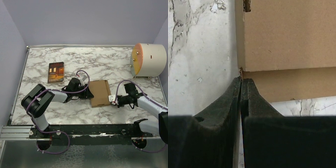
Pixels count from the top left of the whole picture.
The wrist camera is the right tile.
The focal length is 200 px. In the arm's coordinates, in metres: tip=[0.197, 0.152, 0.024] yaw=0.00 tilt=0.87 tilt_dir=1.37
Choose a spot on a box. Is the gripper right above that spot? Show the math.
Box: at (324, 3)
Going straight down, the gripper lands at: (239, 79)
Offset right in the picture ≈ 0.059 m
Offset up in the picture ≈ 0.058 m
Picture right, in the arm's axes = (cos(yaw), sin(yaw)) = (cos(0.00), sin(0.00)) = (1.000, 0.000)
Picture up, in the arm's axes = (-sin(yaw), cos(yaw)) = (0.000, 1.000)
Move = offset right × picture right + offset up × picture up = 0.059 × (1.000, 0.000) + 0.058 × (0.000, 1.000) = (0.059, 0.058) m
Goal = tip + move = (0.197, 0.152) + (0.059, 0.058) = (0.256, 0.210) m
Distance to move = √(0.059² + 0.058²) = 0.083 m
Lined up (within 0.02 m)? 0.083 ≥ 0.02, so no
